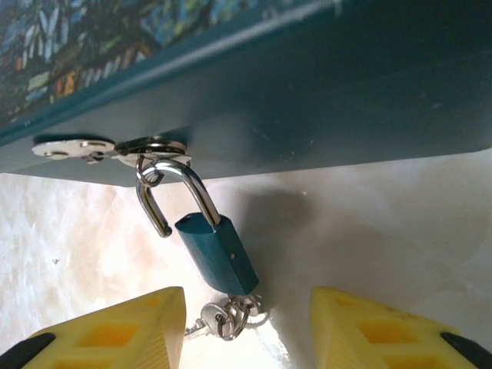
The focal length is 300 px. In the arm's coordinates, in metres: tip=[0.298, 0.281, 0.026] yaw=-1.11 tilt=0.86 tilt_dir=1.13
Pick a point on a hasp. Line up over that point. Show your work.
Hasp: pixel (149, 147)
Going straight down, the gripper lands at: (272, 295)
Gap right in the image ≈ -0.005 m
Gap up in the image ≈ 0.042 m
Image right, in the arm's axes = (cos(yaw), sin(yaw)) = (cos(-1.11), sin(-1.11)) = (0.445, -0.896)
Image up, in the arm's axes = (-sin(yaw), cos(yaw)) = (0.896, 0.445)
Move = gap right × image right + gap up × image up = -0.005 × (0.445, -0.896) + 0.042 × (0.896, 0.445) = (0.035, 0.023) m
Goal = tip + move = (0.298, 0.281) + (0.035, 0.023) = (0.333, 0.304) m
Length of the move = √(0.035² + 0.023²) = 0.042 m
Lined up already (within 0.02 m)? 0.042 ≥ 0.02, so no
